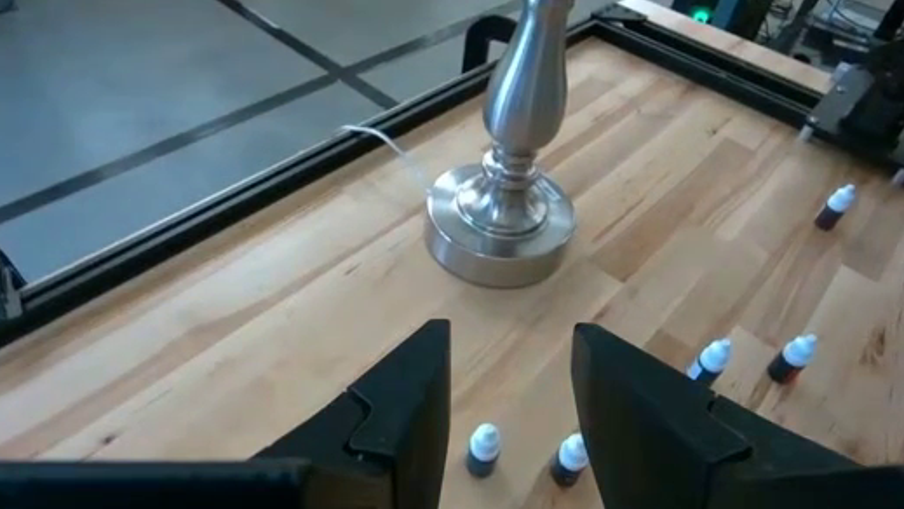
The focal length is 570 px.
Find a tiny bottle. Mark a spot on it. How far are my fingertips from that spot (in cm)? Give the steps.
Where the fingertips would meet: at (521, 350), depth ≈ 11.0 cm
Tiny bottle: at (796, 354), depth ≈ 41.0 cm
Forward = object depth - fingertip depth = 41.0 - 11.0 = 30.0 cm
Right of the fingertips ≈ 23.0 cm
Down from the fingertips ≈ 5.6 cm
Straight-line distance = √(forward² + right² + down²) = √(30.0² + 23.0² + 5.6²) = 38.2 cm
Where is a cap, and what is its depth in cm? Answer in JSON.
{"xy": [486, 436], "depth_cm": 33.3}
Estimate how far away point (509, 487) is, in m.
0.356
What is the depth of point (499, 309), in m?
0.455
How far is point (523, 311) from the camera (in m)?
0.456
